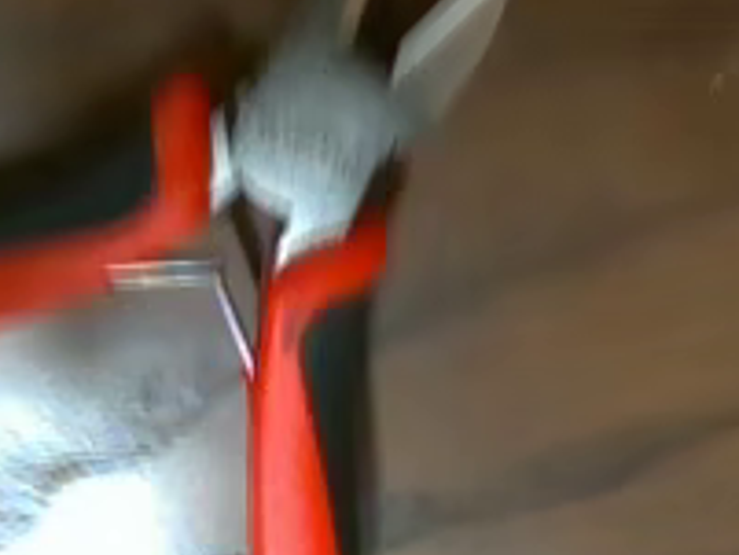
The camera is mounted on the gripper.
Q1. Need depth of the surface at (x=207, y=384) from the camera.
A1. 126mm

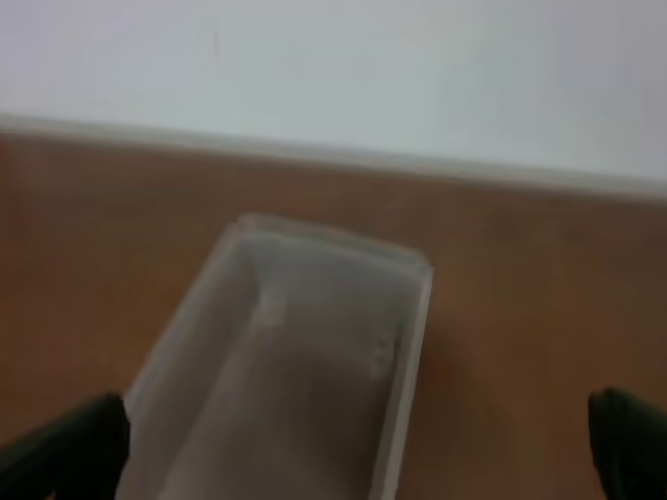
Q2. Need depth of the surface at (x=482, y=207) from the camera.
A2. 575mm

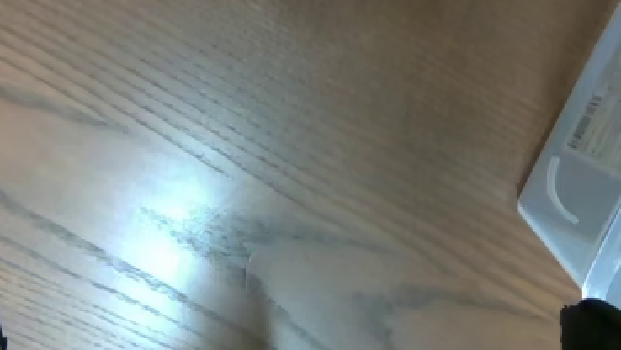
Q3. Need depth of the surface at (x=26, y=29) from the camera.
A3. 259mm

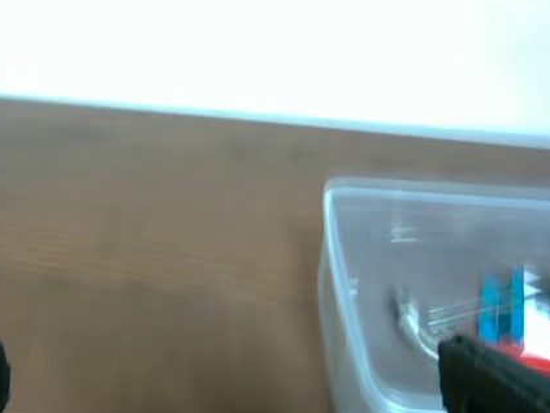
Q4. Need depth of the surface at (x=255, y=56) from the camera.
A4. 580mm

